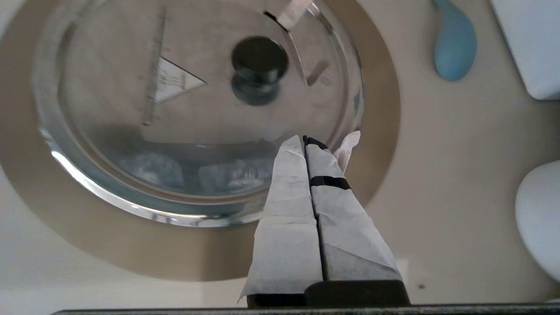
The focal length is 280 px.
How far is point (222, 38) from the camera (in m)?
0.235
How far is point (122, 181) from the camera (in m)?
0.184
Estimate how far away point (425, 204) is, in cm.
21.5
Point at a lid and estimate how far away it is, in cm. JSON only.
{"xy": [197, 109], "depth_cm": 21.2}
